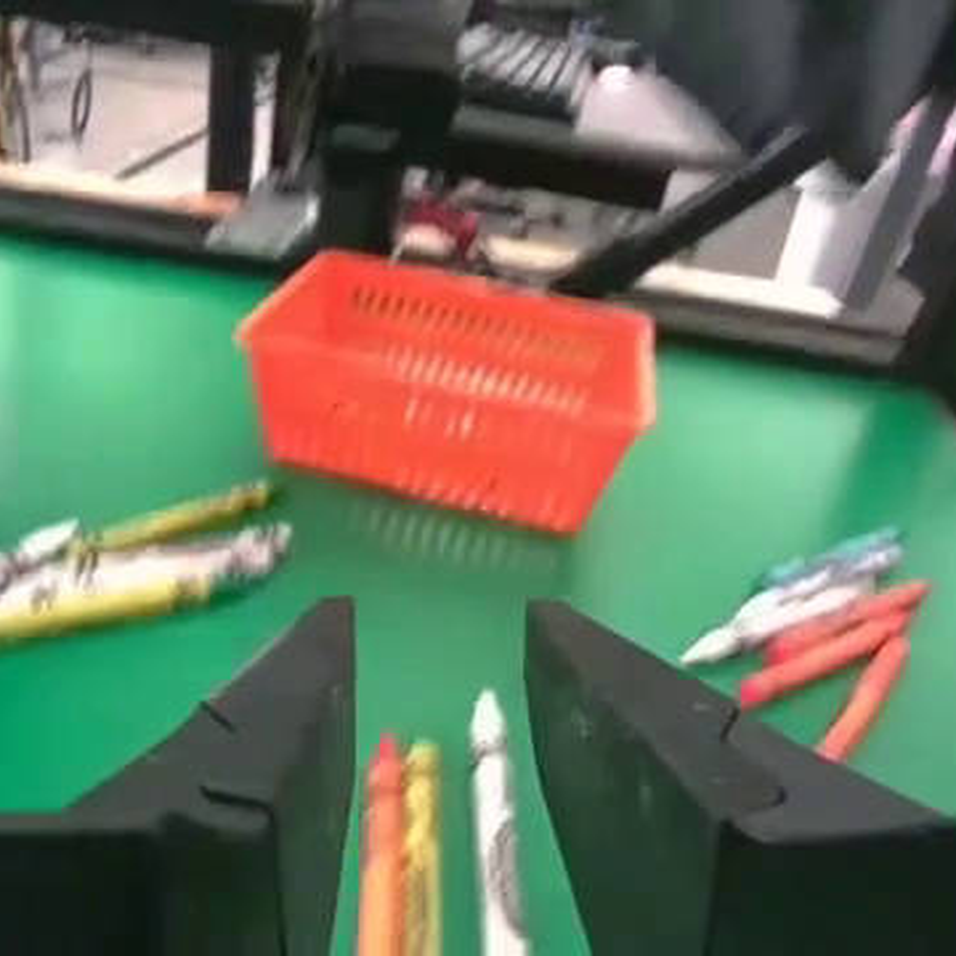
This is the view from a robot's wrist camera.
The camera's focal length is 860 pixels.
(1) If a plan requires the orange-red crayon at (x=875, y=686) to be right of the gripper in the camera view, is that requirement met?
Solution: Yes
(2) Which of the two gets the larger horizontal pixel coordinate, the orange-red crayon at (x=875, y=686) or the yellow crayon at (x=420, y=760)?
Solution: The orange-red crayon
